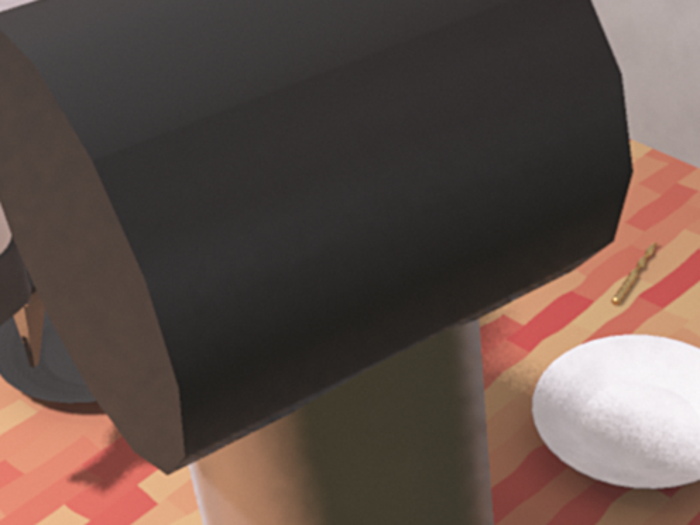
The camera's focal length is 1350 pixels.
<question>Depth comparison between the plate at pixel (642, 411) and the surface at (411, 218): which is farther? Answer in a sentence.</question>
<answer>The plate at pixel (642, 411) is further away.</answer>
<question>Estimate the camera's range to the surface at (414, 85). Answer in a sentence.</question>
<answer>It's roughly 279 mm from the lens.</answer>
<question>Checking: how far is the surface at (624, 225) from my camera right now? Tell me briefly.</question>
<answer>About 1145 mm from the camera.</answer>
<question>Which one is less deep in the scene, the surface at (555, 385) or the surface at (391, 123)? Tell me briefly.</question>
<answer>The surface at (391, 123), by the look of it.</answer>
